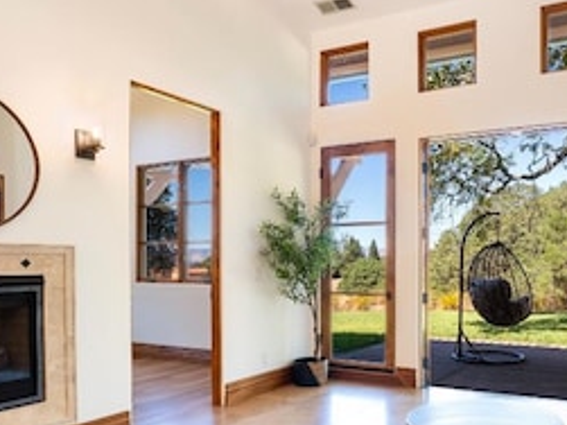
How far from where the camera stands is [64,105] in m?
4.14

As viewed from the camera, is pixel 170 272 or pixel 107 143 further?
pixel 170 272

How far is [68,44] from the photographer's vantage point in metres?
4.18

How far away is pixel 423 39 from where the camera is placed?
5348 mm

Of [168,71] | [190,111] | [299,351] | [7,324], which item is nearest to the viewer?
[7,324]

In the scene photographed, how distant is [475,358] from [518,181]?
10.1 ft

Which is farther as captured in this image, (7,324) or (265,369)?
(265,369)

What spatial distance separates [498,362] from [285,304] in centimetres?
275

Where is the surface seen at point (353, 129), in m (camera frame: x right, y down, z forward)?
(0.79, -0.84, 5.75)

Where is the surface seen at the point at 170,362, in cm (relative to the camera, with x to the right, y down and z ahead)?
(-126, 186, 701)

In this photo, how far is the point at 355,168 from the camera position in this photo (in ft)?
18.9

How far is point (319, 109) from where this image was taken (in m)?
6.04

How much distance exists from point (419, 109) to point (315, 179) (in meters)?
1.38

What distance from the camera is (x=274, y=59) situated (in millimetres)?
5718

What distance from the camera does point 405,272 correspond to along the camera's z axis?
5.22 metres

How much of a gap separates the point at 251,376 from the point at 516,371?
2914 millimetres

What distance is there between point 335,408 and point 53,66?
3.20 meters

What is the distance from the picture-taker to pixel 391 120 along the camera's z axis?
5.46 m

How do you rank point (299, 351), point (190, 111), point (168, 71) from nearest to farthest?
point (168, 71) < point (299, 351) < point (190, 111)

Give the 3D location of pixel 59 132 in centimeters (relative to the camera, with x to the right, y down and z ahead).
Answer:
(-136, -49, 411)

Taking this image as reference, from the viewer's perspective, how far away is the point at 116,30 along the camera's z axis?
4.44 meters

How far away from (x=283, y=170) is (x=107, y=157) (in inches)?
74.1

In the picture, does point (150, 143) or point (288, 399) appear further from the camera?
point (150, 143)
